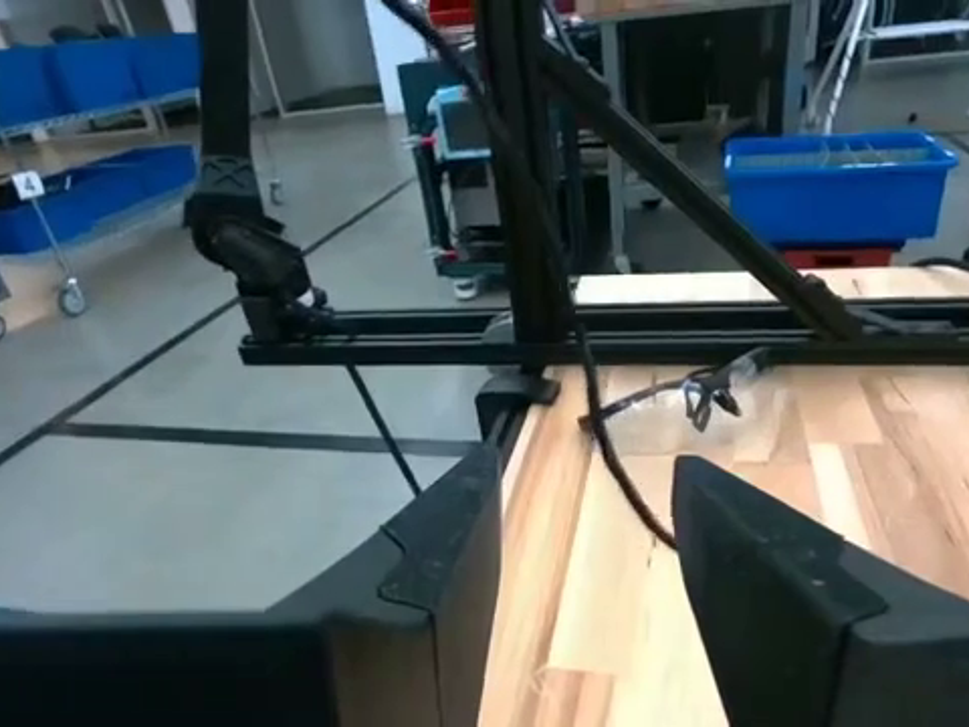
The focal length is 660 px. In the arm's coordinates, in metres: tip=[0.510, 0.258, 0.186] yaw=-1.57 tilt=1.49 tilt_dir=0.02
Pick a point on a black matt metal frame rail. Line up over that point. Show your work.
Black matt metal frame rail: pixel (691, 322)
Spot straight below the gripper: below the picture
Offset right in the picture ≈ 0.096 m
Offset up in the picture ≈ 0.405 m
Picture right, in the arm's axes = (cos(yaw), sin(yaw)) = (cos(-1.57), sin(-1.57)) = (0.001, -1.000)
Picture up, in the arm's axes = (-sin(yaw), cos(yaw)) = (1.000, 0.001)
Move = offset right × picture right + offset up × picture up = 0.096 × (0.001, -1.000) + 0.405 × (1.000, 0.001) = (0.405, -0.096) m
Goal = tip + move = (0.510, 0.258) + (0.405, -0.096) = (0.915, 0.162) m
Length of the move = √(0.405² + (-0.096)²) = 0.416 m
Lined up to begin with (within 0.02 m)? 0.416 ≥ 0.02, so no
